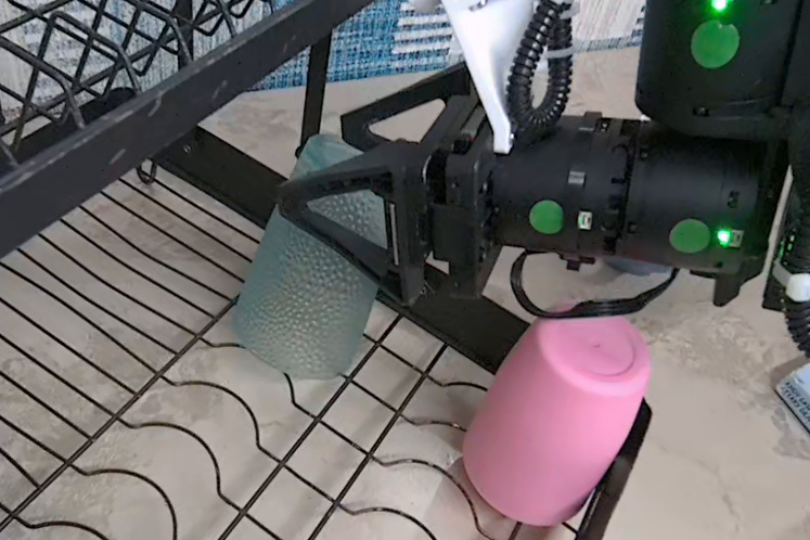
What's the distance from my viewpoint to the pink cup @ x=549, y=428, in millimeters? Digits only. 357
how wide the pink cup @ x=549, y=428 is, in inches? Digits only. 2.7
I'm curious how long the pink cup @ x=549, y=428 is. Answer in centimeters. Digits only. 11.5
